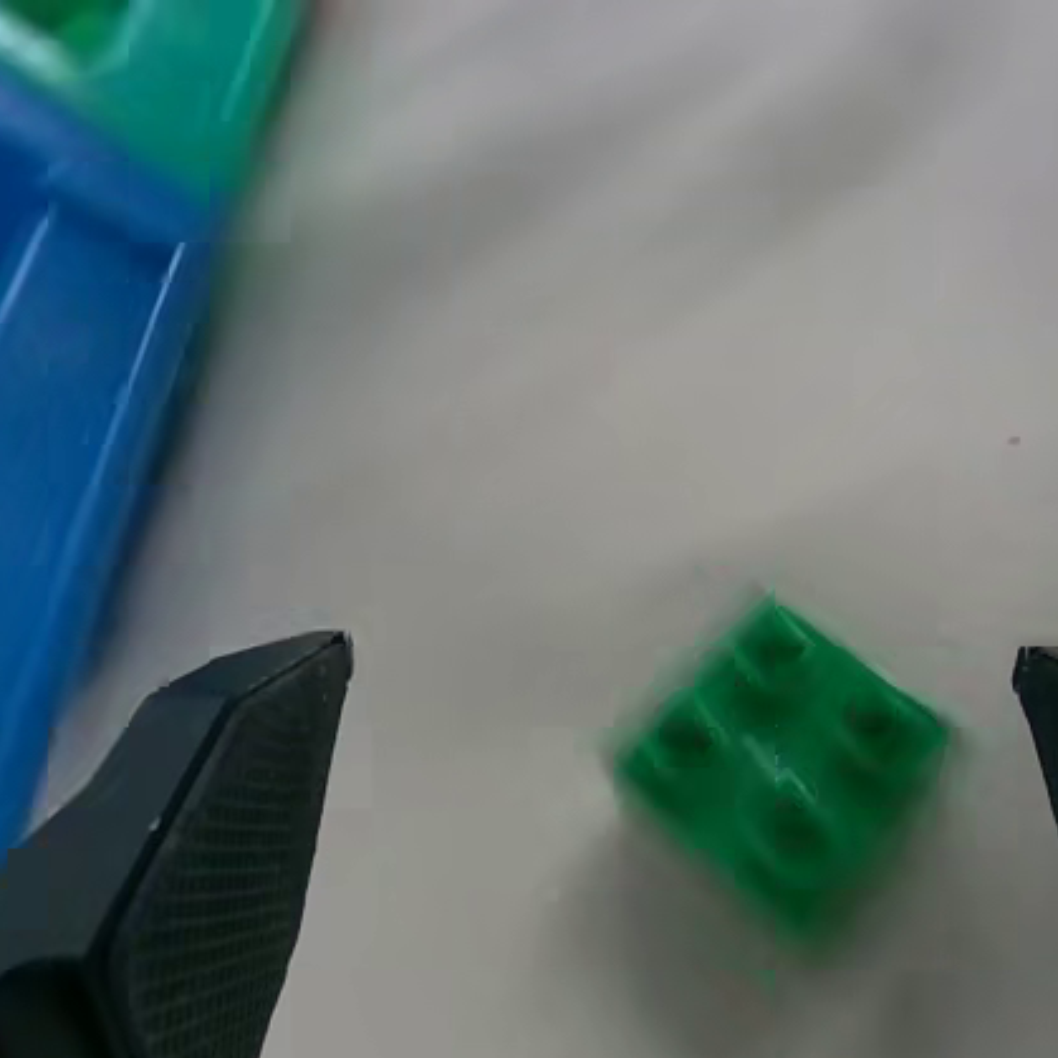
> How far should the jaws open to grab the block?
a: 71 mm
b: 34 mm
b
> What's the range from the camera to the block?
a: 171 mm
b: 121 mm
b
